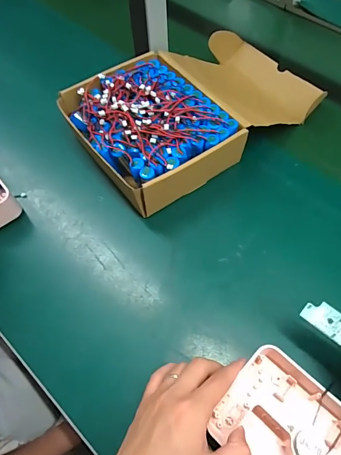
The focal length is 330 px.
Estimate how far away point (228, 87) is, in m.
0.470
